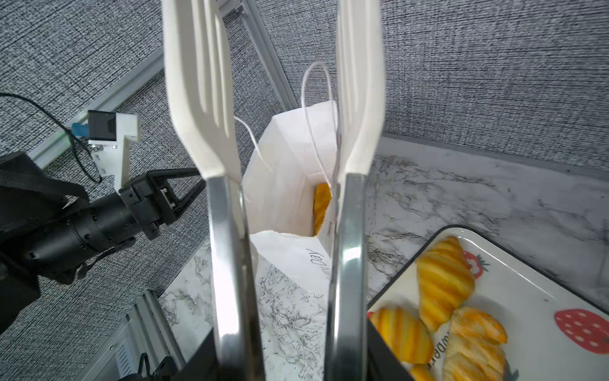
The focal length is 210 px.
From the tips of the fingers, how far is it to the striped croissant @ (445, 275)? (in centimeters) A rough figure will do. 35
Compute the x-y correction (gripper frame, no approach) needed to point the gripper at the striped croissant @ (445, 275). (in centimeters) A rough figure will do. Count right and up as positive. 24, -19
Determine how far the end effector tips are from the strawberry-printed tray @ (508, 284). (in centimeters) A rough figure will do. 43
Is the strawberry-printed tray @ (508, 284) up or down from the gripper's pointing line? down
